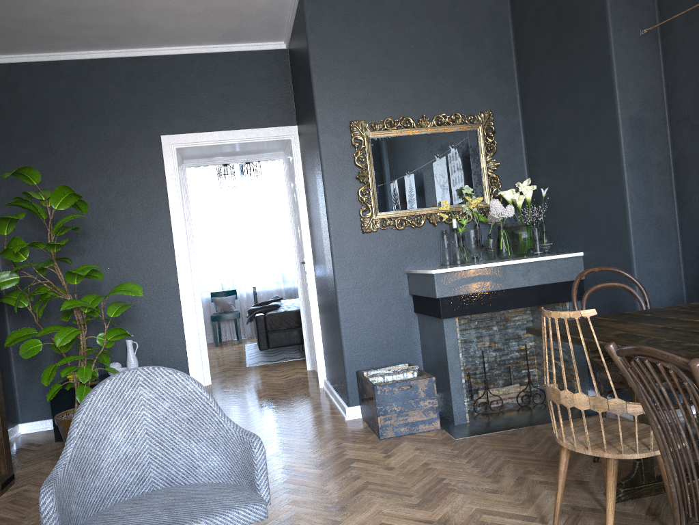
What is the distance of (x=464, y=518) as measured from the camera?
2.46 metres

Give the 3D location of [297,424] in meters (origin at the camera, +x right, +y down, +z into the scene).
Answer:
(-0.36, 1.05, 4.17)

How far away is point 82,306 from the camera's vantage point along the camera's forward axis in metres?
3.91

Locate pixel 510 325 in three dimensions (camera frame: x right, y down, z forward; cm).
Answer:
(115, 38, 434)

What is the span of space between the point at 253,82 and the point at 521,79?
7.32 feet

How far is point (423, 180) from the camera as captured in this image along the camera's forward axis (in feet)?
13.9

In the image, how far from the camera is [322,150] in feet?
13.6

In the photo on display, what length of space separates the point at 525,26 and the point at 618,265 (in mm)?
1830

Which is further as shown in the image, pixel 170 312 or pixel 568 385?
pixel 170 312

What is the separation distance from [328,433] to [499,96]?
8.67ft

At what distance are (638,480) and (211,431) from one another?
5.69ft

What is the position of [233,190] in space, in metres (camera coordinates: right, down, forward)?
(-1.84, -1.29, 9.58)

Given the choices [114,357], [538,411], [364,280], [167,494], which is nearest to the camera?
[167,494]

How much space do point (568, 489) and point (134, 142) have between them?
413cm

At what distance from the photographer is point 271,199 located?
9.73m

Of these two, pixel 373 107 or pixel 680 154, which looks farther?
pixel 373 107

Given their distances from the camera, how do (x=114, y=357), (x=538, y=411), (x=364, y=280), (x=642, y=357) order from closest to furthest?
(x=642, y=357)
(x=538, y=411)
(x=364, y=280)
(x=114, y=357)

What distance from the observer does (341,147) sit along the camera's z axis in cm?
416

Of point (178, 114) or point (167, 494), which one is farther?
point (178, 114)

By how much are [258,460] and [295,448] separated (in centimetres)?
180

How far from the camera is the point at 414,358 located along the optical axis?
426 centimetres

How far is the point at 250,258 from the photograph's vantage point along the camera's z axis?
397 inches

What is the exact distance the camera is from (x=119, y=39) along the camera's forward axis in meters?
4.75
